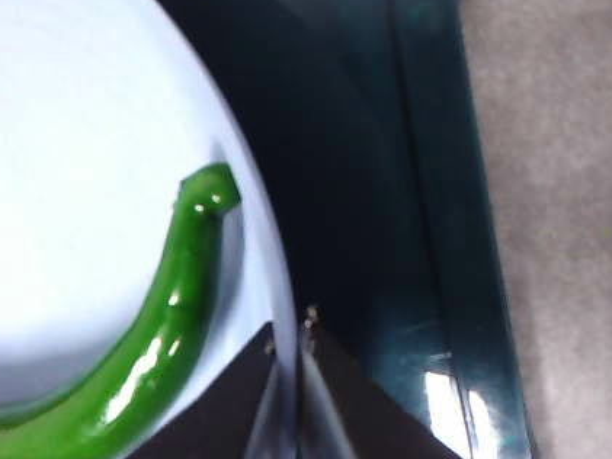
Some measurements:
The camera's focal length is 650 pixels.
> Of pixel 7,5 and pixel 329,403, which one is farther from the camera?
Pixel 7,5.
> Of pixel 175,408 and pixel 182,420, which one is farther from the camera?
Pixel 175,408.
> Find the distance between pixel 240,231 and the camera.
14.1 cm.
